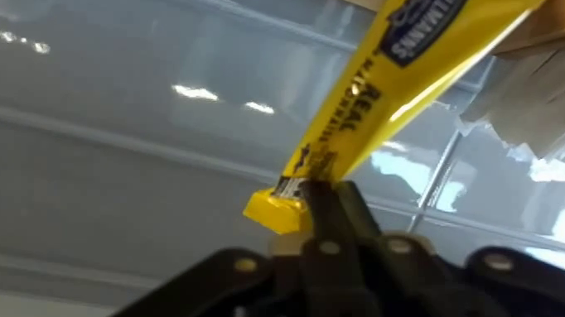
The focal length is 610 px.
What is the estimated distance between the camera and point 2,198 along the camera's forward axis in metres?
0.374

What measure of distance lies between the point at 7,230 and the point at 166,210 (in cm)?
10.5

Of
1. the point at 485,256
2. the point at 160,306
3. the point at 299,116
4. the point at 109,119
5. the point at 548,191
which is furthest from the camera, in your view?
the point at 548,191

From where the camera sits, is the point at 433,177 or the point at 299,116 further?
the point at 433,177

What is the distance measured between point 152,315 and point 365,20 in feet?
1.076

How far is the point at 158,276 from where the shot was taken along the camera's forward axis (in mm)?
434

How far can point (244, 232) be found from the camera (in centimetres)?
44.2

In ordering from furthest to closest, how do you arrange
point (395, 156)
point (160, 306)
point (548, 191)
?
point (548, 191) → point (395, 156) → point (160, 306)

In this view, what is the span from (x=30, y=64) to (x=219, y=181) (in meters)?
0.146

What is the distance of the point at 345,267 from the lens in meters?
0.120

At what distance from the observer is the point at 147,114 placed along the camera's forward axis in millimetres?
382

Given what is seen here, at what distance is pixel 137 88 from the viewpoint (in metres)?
0.372

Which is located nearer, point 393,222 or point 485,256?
point 485,256

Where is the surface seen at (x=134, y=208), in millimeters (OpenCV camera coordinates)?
(-101, 34, 406)

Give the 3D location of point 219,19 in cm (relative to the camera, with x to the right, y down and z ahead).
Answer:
(-3.9, -8.6, 37.1)

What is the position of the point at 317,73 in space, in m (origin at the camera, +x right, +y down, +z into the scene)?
(0.023, -0.057, 0.406)

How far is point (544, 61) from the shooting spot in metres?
0.377

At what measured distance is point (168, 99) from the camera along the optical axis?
38.2 centimetres

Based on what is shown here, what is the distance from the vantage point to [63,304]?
0.417 meters

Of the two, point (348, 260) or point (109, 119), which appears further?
point (109, 119)

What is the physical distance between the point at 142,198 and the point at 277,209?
25.0cm

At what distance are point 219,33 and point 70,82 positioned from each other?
3.79 inches

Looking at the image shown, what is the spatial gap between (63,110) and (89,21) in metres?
0.058
